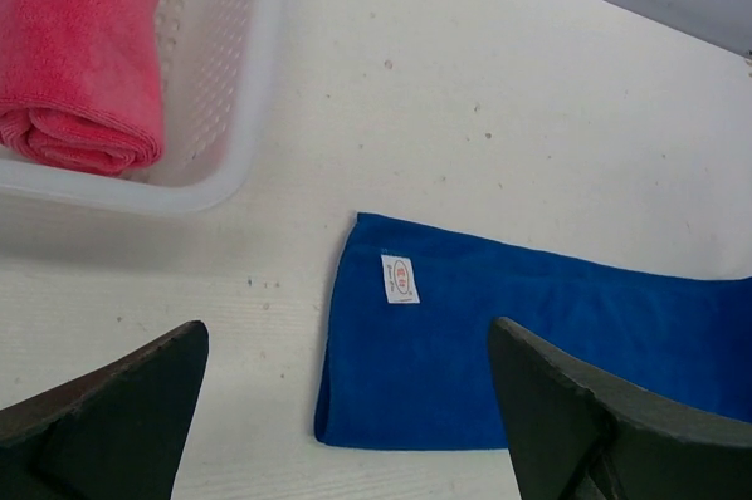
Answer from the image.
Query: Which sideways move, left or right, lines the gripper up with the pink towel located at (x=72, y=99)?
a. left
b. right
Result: a. left
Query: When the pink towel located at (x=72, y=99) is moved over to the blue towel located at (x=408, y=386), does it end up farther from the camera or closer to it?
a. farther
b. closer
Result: a. farther
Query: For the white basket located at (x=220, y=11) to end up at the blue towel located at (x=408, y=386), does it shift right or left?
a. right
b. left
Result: a. right
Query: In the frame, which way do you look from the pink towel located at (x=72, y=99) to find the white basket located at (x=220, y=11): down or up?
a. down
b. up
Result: b. up
